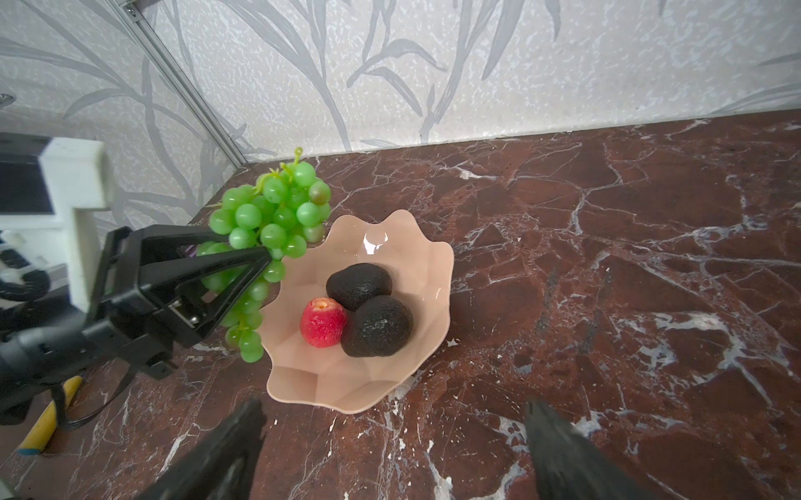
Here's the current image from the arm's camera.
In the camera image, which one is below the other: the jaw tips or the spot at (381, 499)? In the camera image, the spot at (381, 499) is below the jaw tips.
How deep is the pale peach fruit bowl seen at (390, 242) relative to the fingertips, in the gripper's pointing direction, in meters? Around 0.304 m to go.
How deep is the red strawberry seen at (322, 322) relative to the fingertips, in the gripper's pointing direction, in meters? Around 0.196 m to go.
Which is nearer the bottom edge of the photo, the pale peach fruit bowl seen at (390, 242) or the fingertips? The fingertips are closer to the bottom edge than the pale peach fruit bowl seen at (390, 242).
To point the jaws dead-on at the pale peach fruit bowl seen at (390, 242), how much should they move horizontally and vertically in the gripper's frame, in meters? It's 0.005 m right and 0.083 m down in the gripper's frame.
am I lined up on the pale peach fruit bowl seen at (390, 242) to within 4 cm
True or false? false
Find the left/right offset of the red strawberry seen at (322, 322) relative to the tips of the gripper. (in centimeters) Probably 7.5 cm left.
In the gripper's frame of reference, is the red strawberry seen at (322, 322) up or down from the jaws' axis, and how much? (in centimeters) For the arm to point straight at the red strawberry seen at (322, 322), its up/down shift in the gripper's frame is 12.8 cm down.
